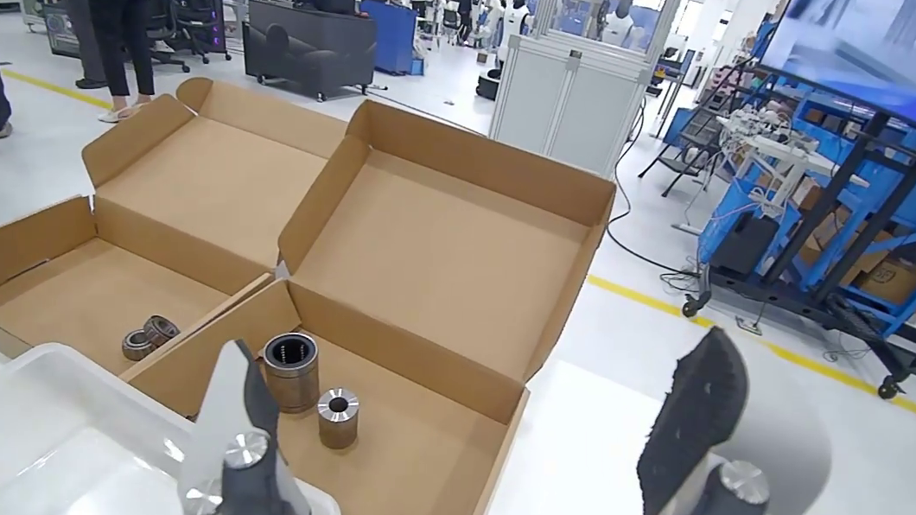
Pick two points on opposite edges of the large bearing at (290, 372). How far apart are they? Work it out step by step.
Real span ~ 8.1 cm
Edge pixels: (289, 334), (292, 412)
Span in pixels = sqrt((292 - 289)**2 + (412 - 334)**2) = 78 px
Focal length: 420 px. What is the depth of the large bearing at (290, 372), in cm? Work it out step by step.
Distance = focal length * real span / span in pixels = 420 * 8.1 / 78 = 43.6 cm
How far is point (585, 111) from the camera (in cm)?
292.4
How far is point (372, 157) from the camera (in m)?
0.531
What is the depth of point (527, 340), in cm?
45.8
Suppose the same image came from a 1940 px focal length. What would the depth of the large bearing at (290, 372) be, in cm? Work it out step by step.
Distance = focal length * real span / span in pixels = 1940 * 8.1 / 78 = 201.5 cm
